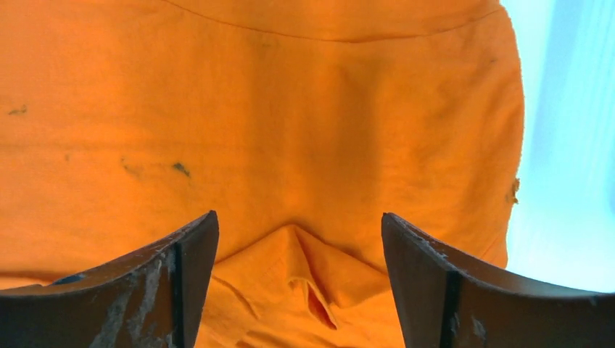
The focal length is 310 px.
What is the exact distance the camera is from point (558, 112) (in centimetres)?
18.1

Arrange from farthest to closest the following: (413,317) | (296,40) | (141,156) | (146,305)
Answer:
(141,156), (296,40), (413,317), (146,305)

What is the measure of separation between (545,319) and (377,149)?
14.8 cm

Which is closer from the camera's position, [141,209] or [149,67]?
[149,67]

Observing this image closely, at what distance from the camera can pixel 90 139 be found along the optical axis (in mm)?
200

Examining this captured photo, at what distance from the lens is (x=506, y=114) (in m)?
0.182

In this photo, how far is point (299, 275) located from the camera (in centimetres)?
21.1

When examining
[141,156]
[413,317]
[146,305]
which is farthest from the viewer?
[141,156]

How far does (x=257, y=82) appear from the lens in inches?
7.30

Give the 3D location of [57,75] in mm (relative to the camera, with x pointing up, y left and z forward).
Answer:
(62, 154, 191)

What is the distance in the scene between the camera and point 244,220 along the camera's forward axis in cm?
20.9

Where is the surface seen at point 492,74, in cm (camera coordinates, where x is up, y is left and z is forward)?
(5.8, -10.5, 17.7)

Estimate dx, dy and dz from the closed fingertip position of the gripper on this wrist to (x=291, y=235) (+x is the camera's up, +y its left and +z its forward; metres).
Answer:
(-0.019, 0.007, 0.060)

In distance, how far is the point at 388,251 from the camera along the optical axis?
14.0 cm

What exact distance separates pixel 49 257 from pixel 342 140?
0.227 m

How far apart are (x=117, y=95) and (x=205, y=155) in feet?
0.212

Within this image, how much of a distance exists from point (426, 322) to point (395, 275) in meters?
0.032

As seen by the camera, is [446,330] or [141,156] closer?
[446,330]

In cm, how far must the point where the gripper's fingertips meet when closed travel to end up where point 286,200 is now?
5.6

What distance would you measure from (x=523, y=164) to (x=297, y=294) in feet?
0.556

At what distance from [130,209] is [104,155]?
39mm

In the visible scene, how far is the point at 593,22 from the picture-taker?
16.8 centimetres

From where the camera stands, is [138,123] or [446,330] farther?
[138,123]

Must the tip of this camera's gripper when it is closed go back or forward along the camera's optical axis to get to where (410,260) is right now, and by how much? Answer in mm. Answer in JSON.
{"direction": "back", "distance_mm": 38}

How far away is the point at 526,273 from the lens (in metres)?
0.209

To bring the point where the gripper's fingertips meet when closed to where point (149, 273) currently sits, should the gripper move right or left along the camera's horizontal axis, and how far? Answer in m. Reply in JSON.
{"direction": "left", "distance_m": 0.038}

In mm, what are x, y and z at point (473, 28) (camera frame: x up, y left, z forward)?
(82, -92, 172)
